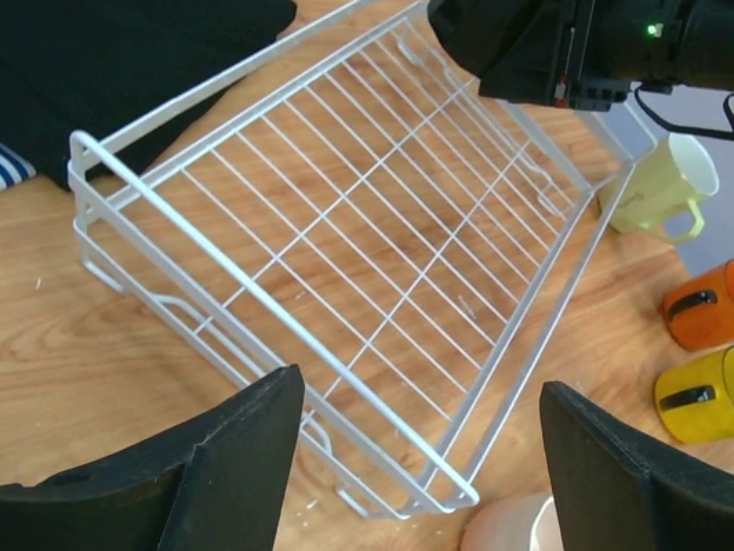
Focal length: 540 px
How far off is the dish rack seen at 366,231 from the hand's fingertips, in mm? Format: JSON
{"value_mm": 332}
